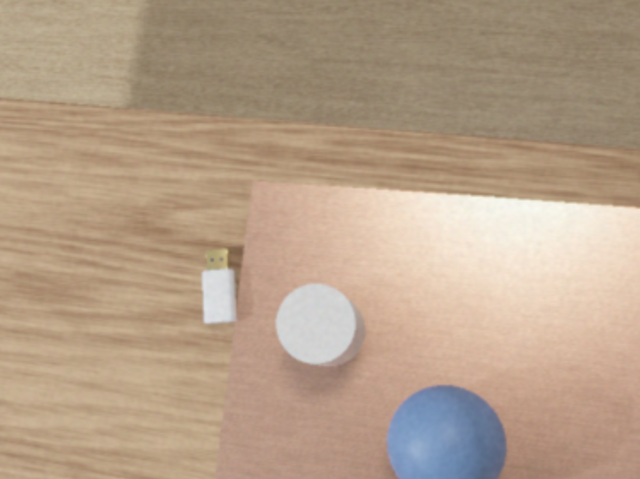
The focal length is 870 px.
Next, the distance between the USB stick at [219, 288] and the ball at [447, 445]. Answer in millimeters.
Just about 153 mm.
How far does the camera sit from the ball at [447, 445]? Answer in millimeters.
About 399 mm from the camera.
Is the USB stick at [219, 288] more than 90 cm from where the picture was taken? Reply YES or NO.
NO
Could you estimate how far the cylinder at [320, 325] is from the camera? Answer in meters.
Around 0.426 m.
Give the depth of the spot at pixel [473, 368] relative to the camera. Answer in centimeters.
The camera is 45.8 cm from the spot at pixel [473, 368].
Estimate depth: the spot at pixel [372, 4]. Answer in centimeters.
It's about 138.6 cm away.
